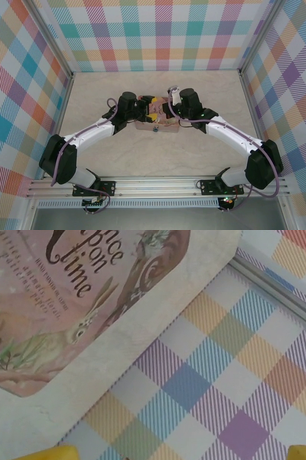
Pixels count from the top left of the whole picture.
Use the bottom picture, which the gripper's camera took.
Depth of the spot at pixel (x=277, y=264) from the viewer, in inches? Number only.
27.3
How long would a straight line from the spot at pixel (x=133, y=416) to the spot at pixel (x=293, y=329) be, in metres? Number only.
0.459
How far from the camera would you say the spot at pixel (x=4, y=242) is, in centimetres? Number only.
12.1
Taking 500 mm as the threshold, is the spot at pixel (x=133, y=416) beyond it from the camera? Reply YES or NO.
YES
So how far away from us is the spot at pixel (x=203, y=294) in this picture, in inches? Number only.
31.0
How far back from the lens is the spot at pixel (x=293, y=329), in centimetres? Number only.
73.8
